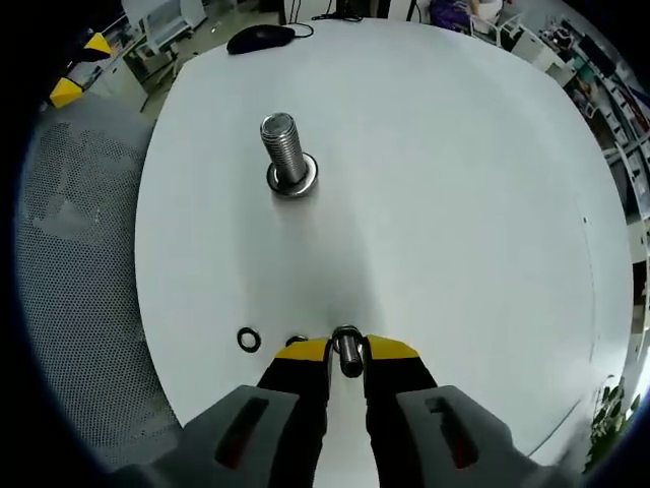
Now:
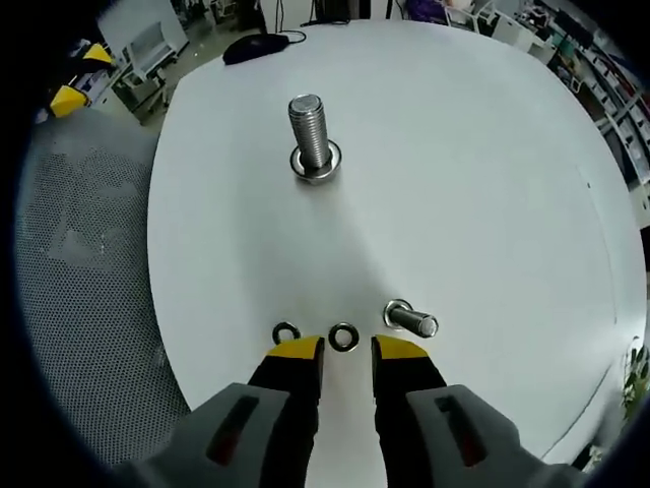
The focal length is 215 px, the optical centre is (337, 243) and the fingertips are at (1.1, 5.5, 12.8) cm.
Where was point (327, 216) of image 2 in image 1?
[301, 228]
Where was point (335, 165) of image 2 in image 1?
[311, 181]
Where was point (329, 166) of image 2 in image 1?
[304, 182]
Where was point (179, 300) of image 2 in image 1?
[160, 294]
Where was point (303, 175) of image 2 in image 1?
[277, 190]
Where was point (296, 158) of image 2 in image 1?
[272, 173]
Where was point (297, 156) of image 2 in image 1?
[273, 171]
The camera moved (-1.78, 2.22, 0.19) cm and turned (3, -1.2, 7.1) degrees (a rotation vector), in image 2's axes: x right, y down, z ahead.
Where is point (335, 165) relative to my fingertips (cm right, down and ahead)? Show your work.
In image 1: (311, 181)
Lens distortion: too large to triangulate
Depth by eye ~ 14.0 cm
Right of the camera ~ -0.1 cm
Down from the camera ~ -5.4 cm
From the fingertips = (right, down, depth) - fingertips = (-0.1, -5.4, 14.0) - (1.1, 5.5, 12.8) = (-1.2, -10.9, 1.2) cm
Would closing now pinch that exact spot? no
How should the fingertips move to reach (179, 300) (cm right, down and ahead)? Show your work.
In image 1: (160, 294)
Lens distortion: too large to triangulate
Depth by eye ~ 13.8 cm
Right of the camera ~ -13.1 cm
Down from the camera ~ 4.7 cm
From the fingertips = (right, down, depth) - fingertips = (-13.1, 4.7, 13.8) - (1.1, 5.5, 12.8) = (-14.2, -0.8, 1.0) cm
Would closing now pinch that exact spot? no
